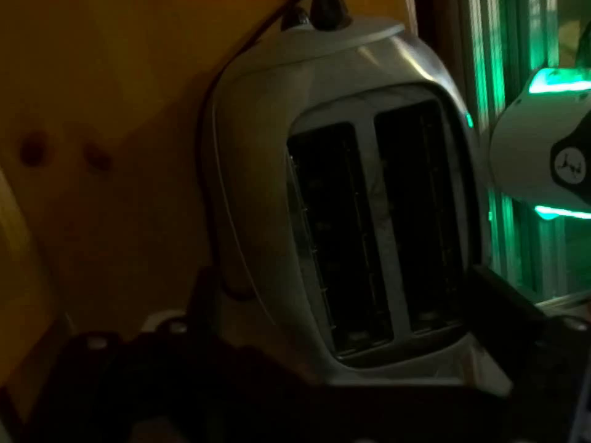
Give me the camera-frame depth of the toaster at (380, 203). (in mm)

268

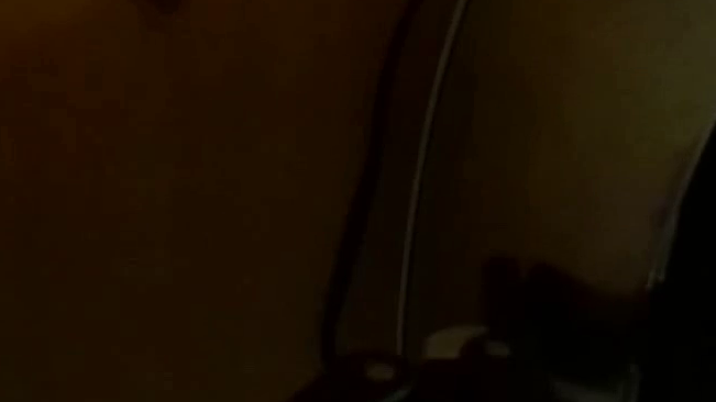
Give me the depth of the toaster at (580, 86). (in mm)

158

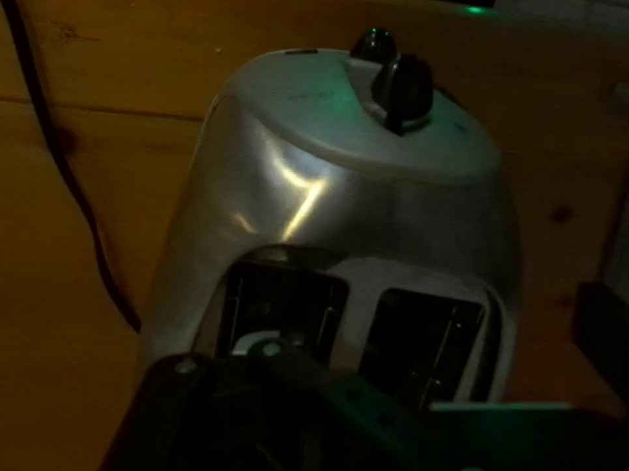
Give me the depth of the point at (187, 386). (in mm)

102

